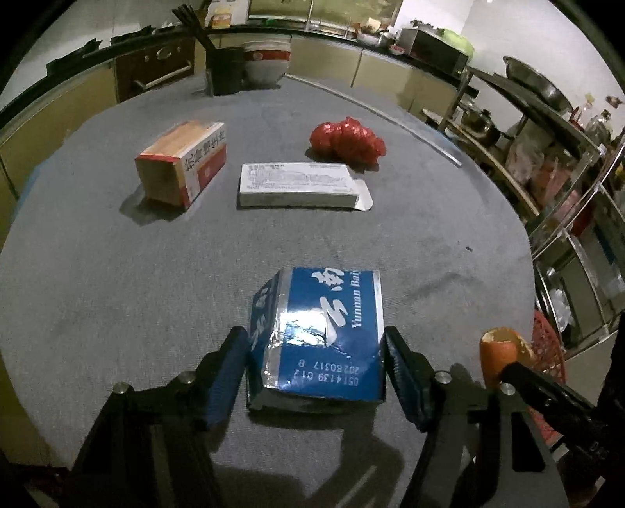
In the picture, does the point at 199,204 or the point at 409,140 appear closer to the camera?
the point at 199,204

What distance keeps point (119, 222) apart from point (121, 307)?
8.1 cm

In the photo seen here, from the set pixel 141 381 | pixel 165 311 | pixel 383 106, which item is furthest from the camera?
pixel 383 106

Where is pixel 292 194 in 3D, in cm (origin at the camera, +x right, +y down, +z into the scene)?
(-1.5, -5.7, 18.1)

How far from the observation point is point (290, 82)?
454 millimetres

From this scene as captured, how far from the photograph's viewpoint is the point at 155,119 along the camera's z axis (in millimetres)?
261

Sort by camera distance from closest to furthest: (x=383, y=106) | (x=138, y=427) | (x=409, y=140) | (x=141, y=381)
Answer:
(x=138, y=427)
(x=141, y=381)
(x=409, y=140)
(x=383, y=106)

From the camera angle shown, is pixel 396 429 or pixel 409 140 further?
pixel 409 140

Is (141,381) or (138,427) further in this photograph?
(141,381)

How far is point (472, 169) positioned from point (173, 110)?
0.552m

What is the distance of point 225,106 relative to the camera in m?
0.304

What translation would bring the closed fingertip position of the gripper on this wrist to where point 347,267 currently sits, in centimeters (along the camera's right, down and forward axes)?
(2.5, -3.5, 3.6)

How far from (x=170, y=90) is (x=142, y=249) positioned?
481 mm

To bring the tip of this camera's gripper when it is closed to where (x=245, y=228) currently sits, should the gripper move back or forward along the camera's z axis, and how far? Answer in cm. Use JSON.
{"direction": "forward", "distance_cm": 3.9}

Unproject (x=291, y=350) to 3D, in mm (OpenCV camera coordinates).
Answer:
(-8, 32, 91)

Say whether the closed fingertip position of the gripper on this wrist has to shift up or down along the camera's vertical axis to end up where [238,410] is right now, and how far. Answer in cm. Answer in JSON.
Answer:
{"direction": "down", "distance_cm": 3.7}

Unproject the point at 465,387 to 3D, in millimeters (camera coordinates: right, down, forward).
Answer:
(54, 42, 65)

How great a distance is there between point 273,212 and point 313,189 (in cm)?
3.6

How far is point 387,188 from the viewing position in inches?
9.35

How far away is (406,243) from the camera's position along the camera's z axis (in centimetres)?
19.5

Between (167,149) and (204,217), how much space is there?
0.063 meters

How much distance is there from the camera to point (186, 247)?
0.492 feet

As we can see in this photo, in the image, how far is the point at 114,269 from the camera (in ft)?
0.419

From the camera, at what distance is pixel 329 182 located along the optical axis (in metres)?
0.192

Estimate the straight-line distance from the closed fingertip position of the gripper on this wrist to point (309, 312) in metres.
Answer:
0.032

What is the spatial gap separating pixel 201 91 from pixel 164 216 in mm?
387

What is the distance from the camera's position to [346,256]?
0.564 feet
